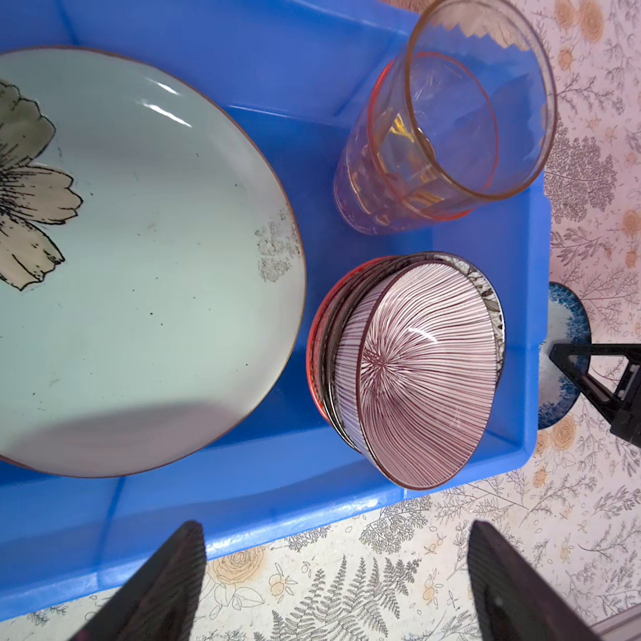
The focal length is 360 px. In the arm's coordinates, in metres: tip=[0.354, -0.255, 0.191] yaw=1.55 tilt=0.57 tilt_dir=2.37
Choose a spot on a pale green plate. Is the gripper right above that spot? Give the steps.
Pale green plate: pixel (73, 260)
Going straight down, the gripper lands at: (245, 413)
Offset right in the image ≈ -0.086 m
Offset up in the image ≈ 0.083 m
Image right, in the arm's axes = (cos(yaw), sin(yaw)) = (cos(1.55), sin(1.55)) = (0.021, 1.000)
Image up, in the arm's axes = (-sin(yaw), cos(yaw)) = (-1.000, 0.021)
Move = offset right × image right + offset up × image up = -0.086 × (0.021, 1.000) + 0.083 × (-1.000, 0.021) = (-0.085, -0.084) m
New position = tip + move = (0.354, -0.255) + (-0.085, -0.084) = (0.269, -0.339) m
Distance to move = √((-0.085)² + (-0.084)²) = 0.120 m
Lined up (within 0.02 m)? 0.120 ≥ 0.02, so no
